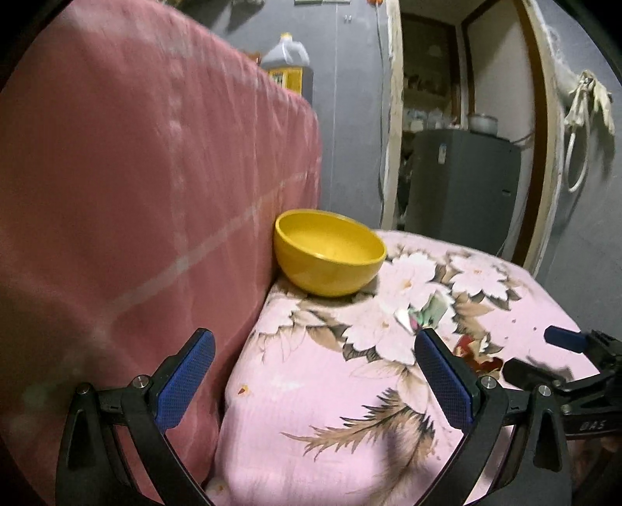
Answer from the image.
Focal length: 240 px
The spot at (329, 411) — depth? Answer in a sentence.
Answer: I'd estimate 142 millimeters.
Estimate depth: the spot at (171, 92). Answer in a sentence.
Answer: Its depth is about 65 millimeters.
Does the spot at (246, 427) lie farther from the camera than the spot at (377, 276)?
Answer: No
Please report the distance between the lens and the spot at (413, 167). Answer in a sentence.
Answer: It's about 1321 millimeters away.
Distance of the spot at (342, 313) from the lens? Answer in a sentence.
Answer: Its depth is about 246 millimeters.
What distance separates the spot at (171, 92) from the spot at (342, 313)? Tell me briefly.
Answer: Estimated: 235 millimeters.
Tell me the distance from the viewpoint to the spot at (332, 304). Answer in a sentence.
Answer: It's roughly 259 millimeters from the lens.
